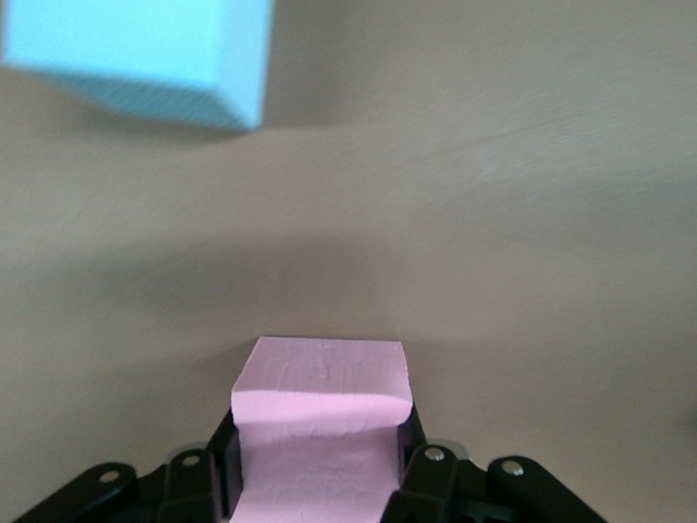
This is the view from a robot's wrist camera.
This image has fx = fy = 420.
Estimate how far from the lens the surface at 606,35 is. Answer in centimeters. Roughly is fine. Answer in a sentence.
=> The distance from the camera to the surface at 606,35 is 17 cm.
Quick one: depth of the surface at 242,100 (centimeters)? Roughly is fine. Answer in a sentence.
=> The surface at 242,100 has a depth from the camera of 15 cm.
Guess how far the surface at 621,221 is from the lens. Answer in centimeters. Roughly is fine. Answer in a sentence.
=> The estimated depth of the surface at 621,221 from the camera is 18 cm.
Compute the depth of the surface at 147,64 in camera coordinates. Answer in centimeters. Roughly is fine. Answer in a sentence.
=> The depth of the surface at 147,64 is 12 cm.
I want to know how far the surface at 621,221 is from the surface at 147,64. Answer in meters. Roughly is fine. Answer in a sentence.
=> The vector from the surface at 621,221 to the surface at 147,64 has a length of 0.19 m.
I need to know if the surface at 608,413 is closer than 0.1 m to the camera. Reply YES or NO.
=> NO
